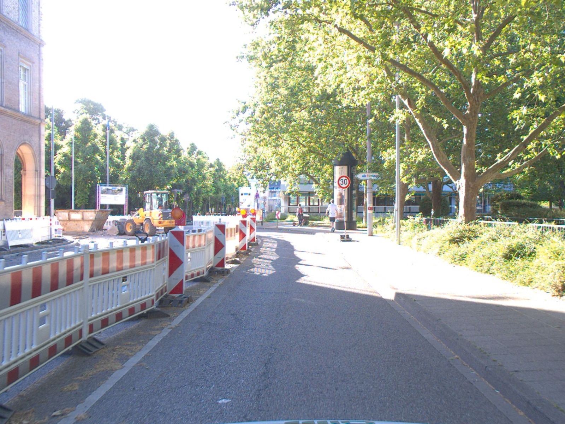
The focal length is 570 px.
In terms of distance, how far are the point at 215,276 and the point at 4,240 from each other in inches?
518

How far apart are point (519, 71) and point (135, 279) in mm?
13164

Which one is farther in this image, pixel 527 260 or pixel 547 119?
pixel 547 119

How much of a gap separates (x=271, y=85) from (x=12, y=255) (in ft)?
62.5

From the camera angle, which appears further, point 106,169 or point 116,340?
point 106,169

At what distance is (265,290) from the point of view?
1125cm

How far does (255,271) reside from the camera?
1439 centimetres

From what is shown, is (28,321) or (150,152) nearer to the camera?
(28,321)

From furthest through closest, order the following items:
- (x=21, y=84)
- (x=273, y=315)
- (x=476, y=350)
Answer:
(x=21, y=84) > (x=273, y=315) > (x=476, y=350)

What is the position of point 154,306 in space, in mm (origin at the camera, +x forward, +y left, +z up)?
(8253, 1831, -1286)

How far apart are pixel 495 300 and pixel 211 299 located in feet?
15.5

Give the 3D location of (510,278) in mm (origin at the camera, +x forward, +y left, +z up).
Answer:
(11270, -4547, -1271)

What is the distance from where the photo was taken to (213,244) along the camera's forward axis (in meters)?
14.4

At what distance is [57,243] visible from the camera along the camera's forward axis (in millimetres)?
26320

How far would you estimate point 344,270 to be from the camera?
1555 cm

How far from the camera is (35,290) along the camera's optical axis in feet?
16.1

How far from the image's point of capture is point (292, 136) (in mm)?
37737

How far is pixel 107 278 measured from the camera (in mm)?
6725

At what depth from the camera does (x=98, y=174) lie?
190ft

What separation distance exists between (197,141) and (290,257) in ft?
197

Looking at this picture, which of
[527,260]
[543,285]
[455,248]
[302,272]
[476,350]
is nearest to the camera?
[476,350]

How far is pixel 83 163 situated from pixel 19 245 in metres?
36.0

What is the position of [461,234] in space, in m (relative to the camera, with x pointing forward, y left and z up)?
(16.53, -5.24, -0.62)
